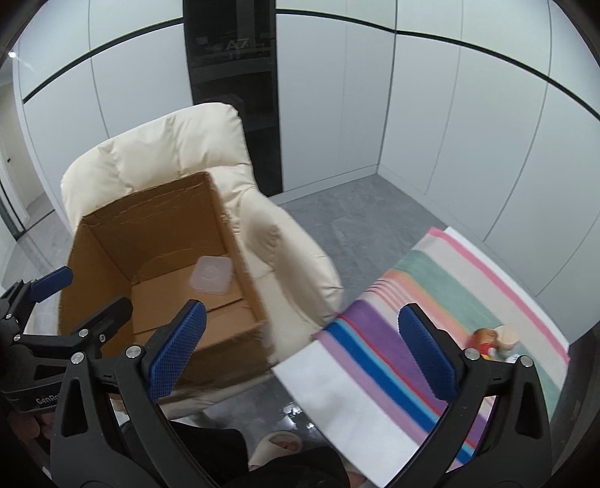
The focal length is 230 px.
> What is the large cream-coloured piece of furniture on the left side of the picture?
A padded armchair
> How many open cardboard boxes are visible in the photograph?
There is one open cardboard box visible.
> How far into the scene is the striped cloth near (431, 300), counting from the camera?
Roughly 0.381 meters from the viewpoint.
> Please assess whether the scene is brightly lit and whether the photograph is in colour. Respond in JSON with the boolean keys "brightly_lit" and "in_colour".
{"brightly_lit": true, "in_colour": true}
